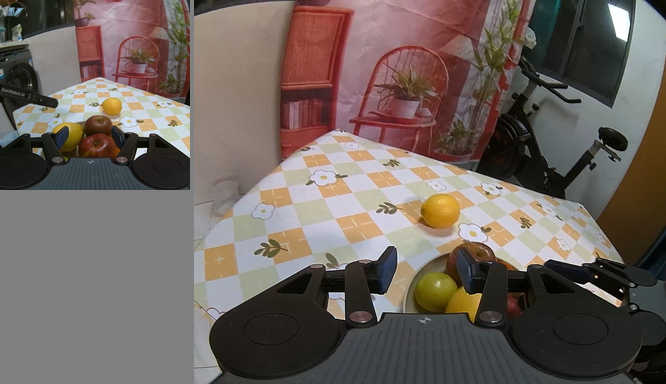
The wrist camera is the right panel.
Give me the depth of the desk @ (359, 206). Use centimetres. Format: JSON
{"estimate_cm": 35.6}
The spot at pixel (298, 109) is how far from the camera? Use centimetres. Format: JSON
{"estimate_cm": 63.4}
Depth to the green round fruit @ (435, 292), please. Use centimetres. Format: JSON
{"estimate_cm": 21.8}
